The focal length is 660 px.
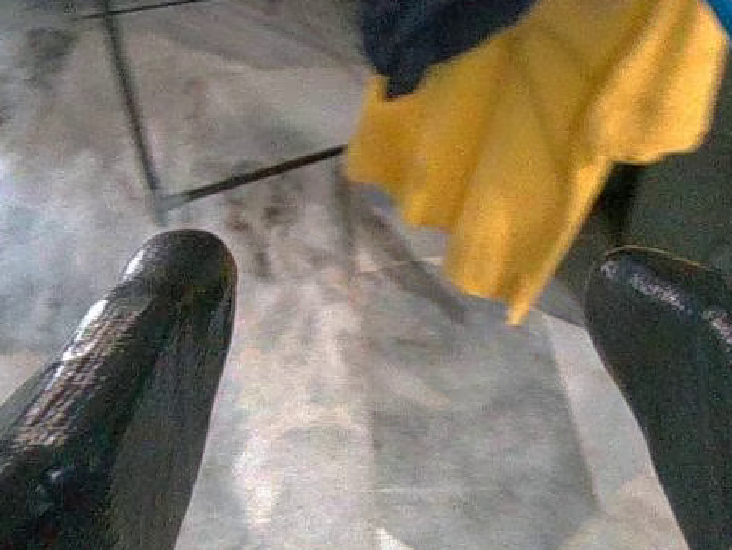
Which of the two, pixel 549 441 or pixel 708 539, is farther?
pixel 549 441

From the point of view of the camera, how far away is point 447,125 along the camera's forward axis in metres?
0.821

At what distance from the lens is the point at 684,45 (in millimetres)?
577

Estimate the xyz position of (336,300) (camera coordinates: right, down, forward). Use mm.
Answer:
(-46, 39, 1027)

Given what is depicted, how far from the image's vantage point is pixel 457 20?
23.98 inches

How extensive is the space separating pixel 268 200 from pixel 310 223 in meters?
0.089

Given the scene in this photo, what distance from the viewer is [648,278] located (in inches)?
3.40

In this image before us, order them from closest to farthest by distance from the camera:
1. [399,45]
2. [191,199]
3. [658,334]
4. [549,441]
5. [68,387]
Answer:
[68,387] → [658,334] → [399,45] → [549,441] → [191,199]

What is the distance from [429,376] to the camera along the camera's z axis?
0.962 m

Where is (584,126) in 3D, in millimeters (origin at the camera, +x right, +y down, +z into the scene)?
(228, -155, 669)

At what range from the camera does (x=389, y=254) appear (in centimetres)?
110.2

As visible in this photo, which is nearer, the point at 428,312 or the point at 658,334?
the point at 658,334

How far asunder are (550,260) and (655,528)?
1.253ft

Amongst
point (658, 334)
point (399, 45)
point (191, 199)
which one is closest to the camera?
point (658, 334)

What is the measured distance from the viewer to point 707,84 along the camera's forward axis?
0.597 m

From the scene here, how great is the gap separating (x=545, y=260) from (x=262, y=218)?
50.6cm

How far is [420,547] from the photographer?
2.671ft

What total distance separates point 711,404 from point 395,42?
2.182 feet

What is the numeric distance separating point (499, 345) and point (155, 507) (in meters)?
0.968

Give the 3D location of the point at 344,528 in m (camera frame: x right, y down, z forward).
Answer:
(-0.026, 0.307, 0.817)

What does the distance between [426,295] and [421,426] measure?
8.90 inches

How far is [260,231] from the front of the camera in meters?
1.099
